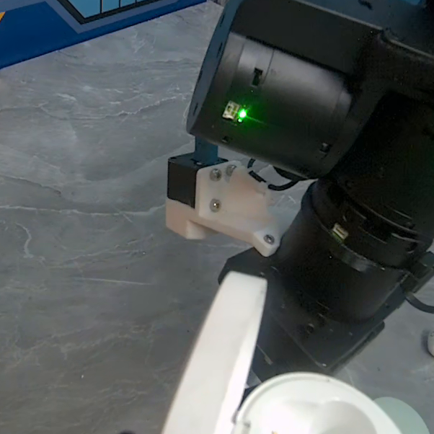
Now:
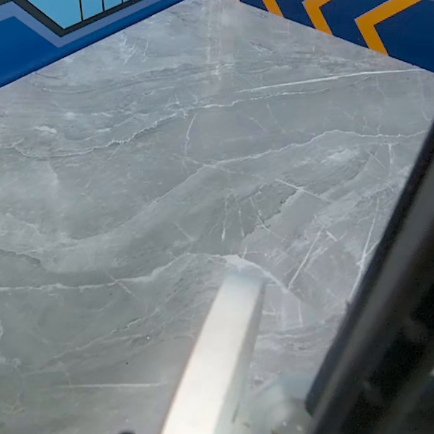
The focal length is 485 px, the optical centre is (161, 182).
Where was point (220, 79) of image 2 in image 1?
hidden
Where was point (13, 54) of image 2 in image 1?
[40, 33]
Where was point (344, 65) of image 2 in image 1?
hidden
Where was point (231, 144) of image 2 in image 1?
hidden
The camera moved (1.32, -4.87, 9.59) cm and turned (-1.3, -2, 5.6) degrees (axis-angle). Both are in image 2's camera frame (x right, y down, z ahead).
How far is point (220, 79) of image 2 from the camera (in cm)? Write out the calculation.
Same point in image 1: hidden, so can't triangulate
Depth by eye ≈ 55.8 cm
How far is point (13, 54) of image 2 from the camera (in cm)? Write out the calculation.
Same point in image 1: (40, 33)
Lens distortion: small, but non-square pixels can throw off triangulation
Depth by eye ≈ 57.6 cm
